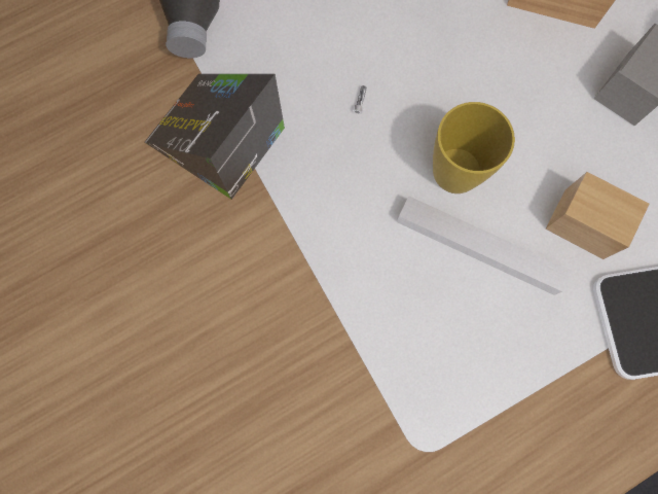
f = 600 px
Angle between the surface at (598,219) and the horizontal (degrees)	0
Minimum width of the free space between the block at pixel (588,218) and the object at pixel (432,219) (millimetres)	25
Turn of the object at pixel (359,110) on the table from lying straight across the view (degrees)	75
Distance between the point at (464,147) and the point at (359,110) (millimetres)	86
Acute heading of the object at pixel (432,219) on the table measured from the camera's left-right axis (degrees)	26
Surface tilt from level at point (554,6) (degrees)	90
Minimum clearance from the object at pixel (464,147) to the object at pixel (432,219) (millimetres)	19
